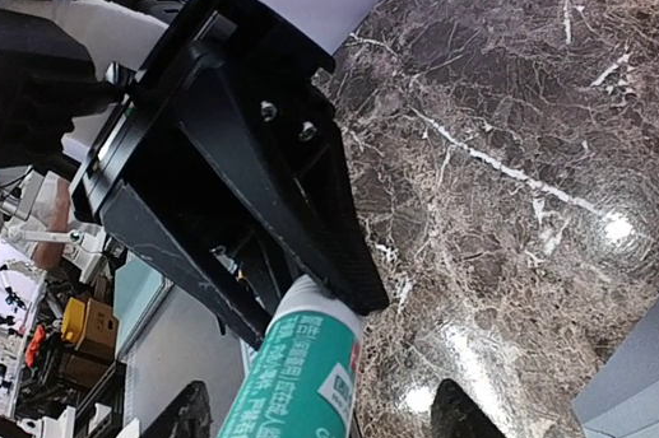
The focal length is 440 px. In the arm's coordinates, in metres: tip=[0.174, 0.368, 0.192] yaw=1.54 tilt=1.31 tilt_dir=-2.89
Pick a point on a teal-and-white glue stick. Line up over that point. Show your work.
Teal-and-white glue stick: at (284, 433)
Spot straight below the gripper: (563, 432)
Error right in the picture ~ 0.019 m (measured in the arm's xy plane; from this camera angle, the point appears left of the landing spot)
Error up in the picture ~ -0.013 m
Picture right, in the arm's axes = (cos(yaw), sin(yaw)) = (cos(1.54), sin(1.54)) = (0.031, 1.000)
Picture up, in the arm's axes = (-sin(yaw), cos(yaw)) = (-1.000, 0.031)
Move = error right * picture right + error up * picture up = 0.019 * (0.031, 1.000) + (-0.013) * (-1.000, 0.031) = (0.014, 0.019) m
New position = tip + move = (0.174, 0.368) + (0.014, 0.019) = (0.188, 0.387) m
Distance to move = sqrt(0.014**2 + 0.019**2) = 0.024 m
Lined up before moving (within 0.02 m)? 0.024 >= 0.02, so no
